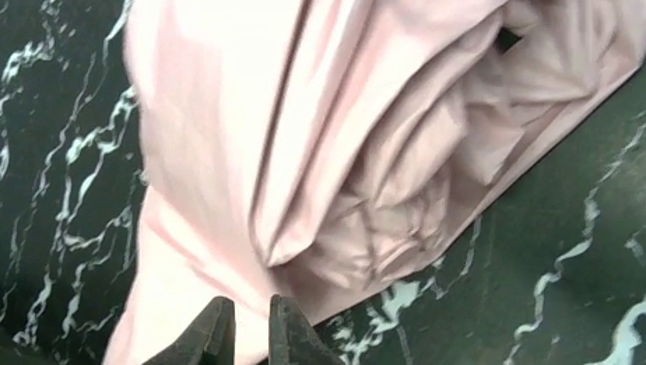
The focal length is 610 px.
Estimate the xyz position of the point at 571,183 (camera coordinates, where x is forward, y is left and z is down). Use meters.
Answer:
(0.266, -0.105, 0.001)

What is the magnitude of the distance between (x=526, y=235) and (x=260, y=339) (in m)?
0.129

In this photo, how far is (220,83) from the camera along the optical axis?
0.217 metres

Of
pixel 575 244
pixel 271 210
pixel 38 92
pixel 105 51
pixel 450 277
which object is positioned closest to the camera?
pixel 271 210

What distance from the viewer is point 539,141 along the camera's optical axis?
0.262 m

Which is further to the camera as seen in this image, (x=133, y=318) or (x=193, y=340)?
(x=133, y=318)

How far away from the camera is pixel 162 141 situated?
25.7 cm

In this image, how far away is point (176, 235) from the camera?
30.9 centimetres

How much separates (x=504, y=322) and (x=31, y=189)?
1.171ft

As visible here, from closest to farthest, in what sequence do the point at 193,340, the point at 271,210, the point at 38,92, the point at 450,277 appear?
the point at 193,340 → the point at 271,210 → the point at 450,277 → the point at 38,92

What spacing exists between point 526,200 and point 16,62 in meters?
0.399

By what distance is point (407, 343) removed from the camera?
0.295 m

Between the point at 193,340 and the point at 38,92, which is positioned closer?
the point at 193,340

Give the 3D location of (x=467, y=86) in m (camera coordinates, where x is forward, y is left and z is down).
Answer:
(0.228, -0.052, -0.034)

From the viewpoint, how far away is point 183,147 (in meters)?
0.245

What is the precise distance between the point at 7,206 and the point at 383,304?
1.078ft

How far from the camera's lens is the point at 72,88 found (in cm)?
43.4

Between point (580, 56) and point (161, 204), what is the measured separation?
0.212m

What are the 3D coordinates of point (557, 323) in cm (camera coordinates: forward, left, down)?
(26.3, -10.0, 6.1)

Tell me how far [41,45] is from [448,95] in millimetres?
361

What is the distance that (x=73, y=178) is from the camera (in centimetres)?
42.6

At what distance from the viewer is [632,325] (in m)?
0.249
